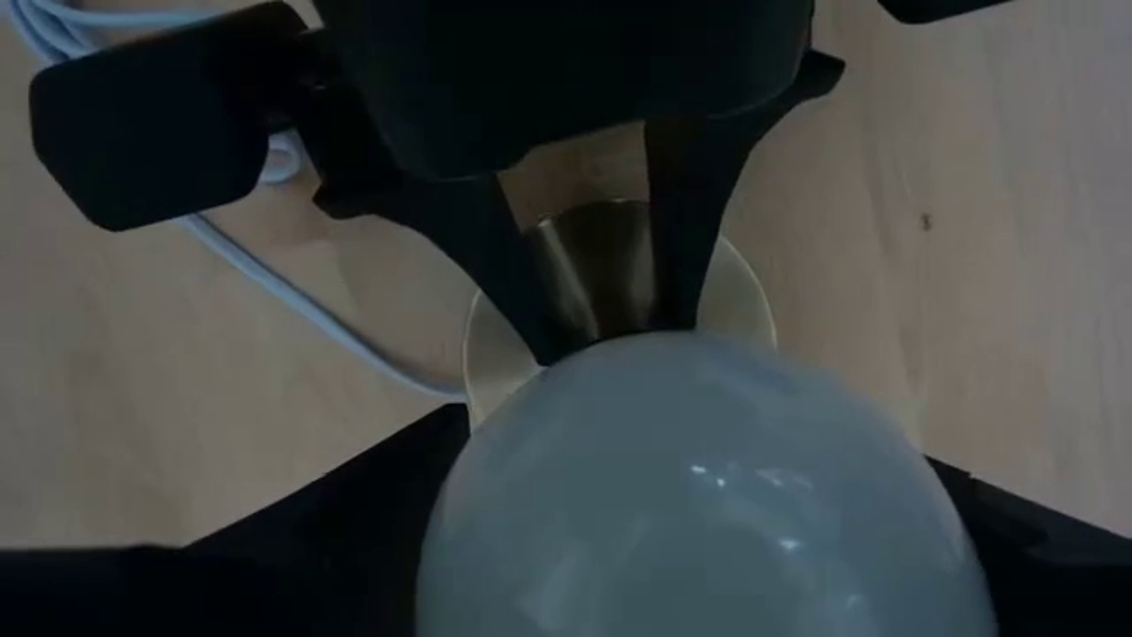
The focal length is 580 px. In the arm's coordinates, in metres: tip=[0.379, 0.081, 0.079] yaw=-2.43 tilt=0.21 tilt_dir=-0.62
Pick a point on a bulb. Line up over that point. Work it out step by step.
Bulb: pixel (699, 487)
Going straight down, the gripper lands at: (624, 420)
Offset right in the picture ≈ 0.006 m
Offset up in the picture ≈ 0.008 m, ignoring height (the point only appears below the landing spot because of the viewpoint)
Picture right, in the arm's axes = (cos(yaw), sin(yaw)) = (cos(-2.43), sin(-2.43)) = (-0.757, -0.653)
Picture up, in the arm's axes = (-sin(yaw), cos(yaw)) = (0.653, -0.757)
Move = offset right · picture right + offset up · picture up = 0.006 · (-0.757, -0.653) + 0.008 · (0.653, -0.757) = (0.001, -0.010) m
New position = tip + move = (0.379, 0.081) + (0.001, -0.010) = (0.380, 0.071) m
Length of the move = √(0.001² + (-0.010)²) = 0.010 m
Lined up before the move (within 0.02 m)? 0.010 < 0.02, so yes
